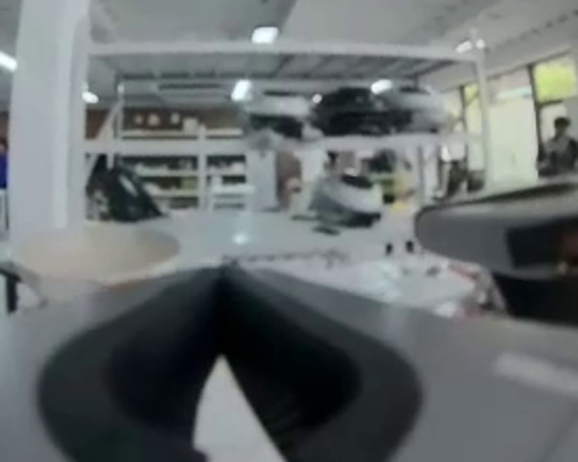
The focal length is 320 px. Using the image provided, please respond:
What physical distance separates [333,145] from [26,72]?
128.8cm

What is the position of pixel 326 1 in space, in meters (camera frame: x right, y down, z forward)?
(0.469, -2.124, 2.510)

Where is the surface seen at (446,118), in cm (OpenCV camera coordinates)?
(76.2, -47.6, 141.1)

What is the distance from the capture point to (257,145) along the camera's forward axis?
3.868ft

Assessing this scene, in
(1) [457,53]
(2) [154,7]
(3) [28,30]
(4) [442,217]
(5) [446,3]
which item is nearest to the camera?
(4) [442,217]

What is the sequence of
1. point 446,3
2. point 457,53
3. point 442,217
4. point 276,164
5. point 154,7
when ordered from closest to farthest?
point 442,217 → point 457,53 → point 154,7 → point 446,3 → point 276,164

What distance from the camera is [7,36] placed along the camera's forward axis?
2.248m

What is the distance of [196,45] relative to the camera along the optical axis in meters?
1.064

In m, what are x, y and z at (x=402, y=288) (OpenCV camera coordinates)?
(0.575, 0.308, 1.713)

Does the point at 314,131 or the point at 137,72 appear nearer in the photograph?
the point at 314,131

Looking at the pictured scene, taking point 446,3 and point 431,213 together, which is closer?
point 431,213

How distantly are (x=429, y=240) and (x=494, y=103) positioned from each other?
19.540ft

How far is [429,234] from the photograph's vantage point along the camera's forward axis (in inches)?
6.62

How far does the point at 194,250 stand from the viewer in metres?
1.230

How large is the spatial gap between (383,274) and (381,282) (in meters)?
0.122

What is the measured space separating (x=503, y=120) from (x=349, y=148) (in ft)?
15.738

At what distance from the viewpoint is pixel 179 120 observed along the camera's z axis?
480.1 centimetres

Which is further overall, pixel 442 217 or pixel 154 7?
pixel 154 7

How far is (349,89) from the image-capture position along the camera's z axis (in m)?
1.371

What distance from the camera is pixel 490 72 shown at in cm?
429.5

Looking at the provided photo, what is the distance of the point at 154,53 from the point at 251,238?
0.886 metres

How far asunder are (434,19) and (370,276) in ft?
10.175

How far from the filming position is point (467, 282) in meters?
1.697
